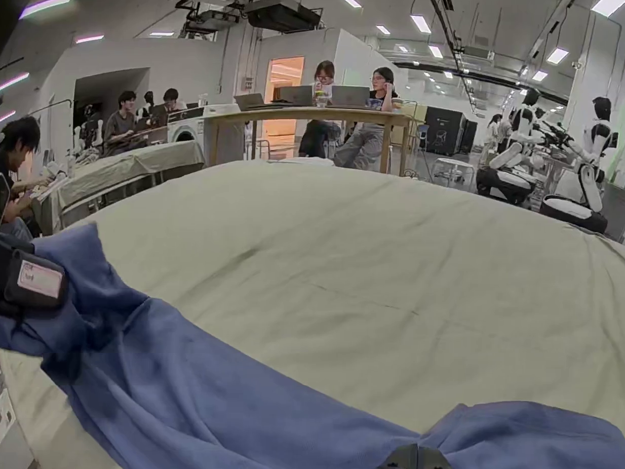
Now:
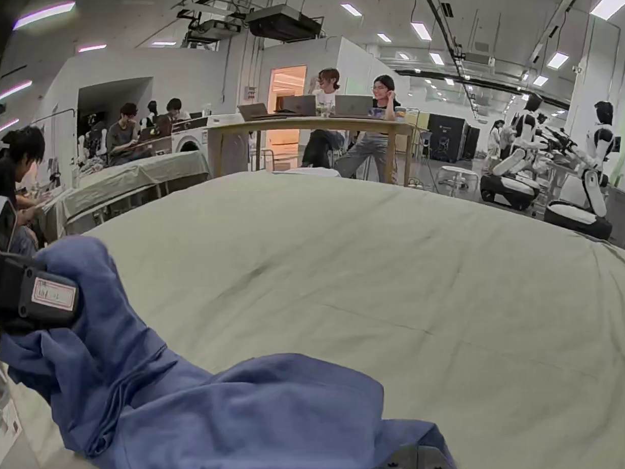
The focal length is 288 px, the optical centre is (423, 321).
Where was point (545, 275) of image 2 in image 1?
[536, 263]
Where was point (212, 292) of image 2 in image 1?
[202, 273]
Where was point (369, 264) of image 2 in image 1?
[359, 248]
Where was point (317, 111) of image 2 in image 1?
[313, 101]
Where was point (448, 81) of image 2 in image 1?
[447, 74]
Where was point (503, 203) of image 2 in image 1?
[499, 197]
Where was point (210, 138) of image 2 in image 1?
[206, 128]
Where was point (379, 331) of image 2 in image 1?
[366, 310]
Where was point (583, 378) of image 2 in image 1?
[571, 362]
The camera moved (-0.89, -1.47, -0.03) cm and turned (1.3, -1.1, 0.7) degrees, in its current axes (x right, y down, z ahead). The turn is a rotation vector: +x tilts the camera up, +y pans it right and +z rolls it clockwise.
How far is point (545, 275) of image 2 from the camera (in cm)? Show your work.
In image 1: (536, 263)
Lens distortion: too large to triangulate
Depth ~ 52.3 cm
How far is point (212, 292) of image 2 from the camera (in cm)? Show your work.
In image 1: (202, 273)
Lens distortion: too large to triangulate
Depth ~ 31.1 cm
